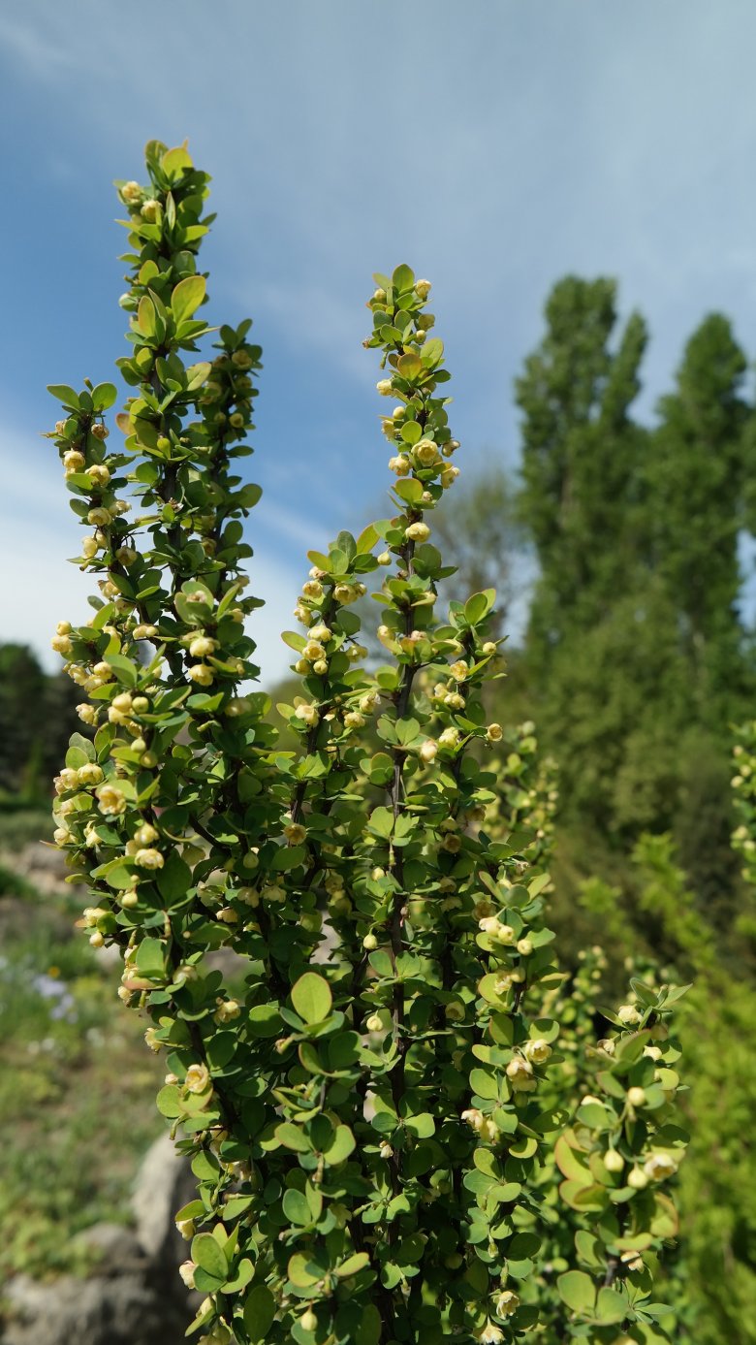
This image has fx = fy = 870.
please estimate depth for the gray rock located at column 162, row 1202
[metres]
=> 1.64 meters
